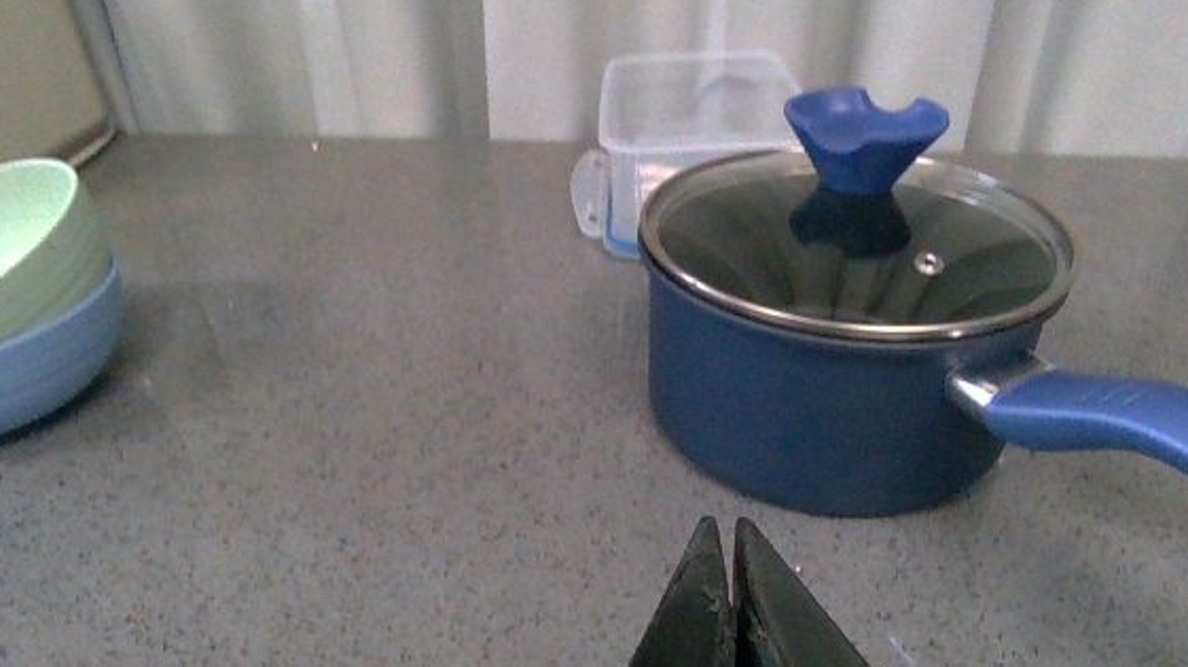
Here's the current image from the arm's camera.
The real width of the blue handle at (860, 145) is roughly 46 mm.
